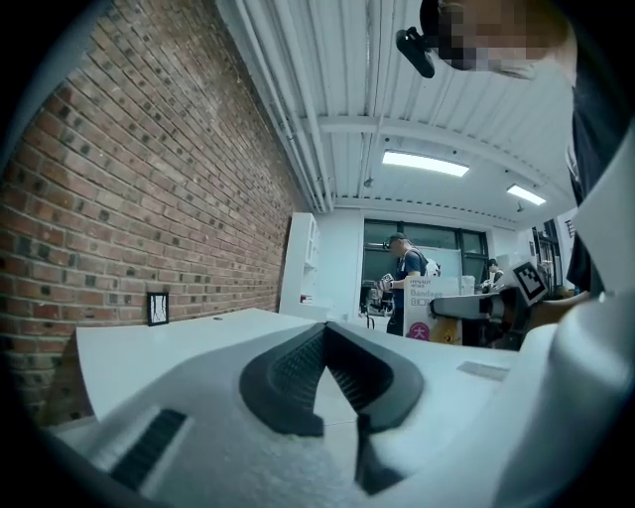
Looking at the spot at (x=280, y=257) and the spot at (x=231, y=339), the camera sits closer to the spot at (x=231, y=339).
The spot at (x=388, y=216) has a depth from the camera of 3.26 m.
From the lens, the spot at (x=329, y=222) is about 3.19 m away.
The camera sees the spot at (x=273, y=248) at a depth of 1.65 m.
The camera sees the spot at (x=318, y=281) at a depth of 2.90 m.
The distance separating the spot at (x=231, y=339) and the spot at (x=321, y=219) is roughly 2.89 m.
Looking through the camera, the spot at (x=321, y=219) is about 3.22 m away.
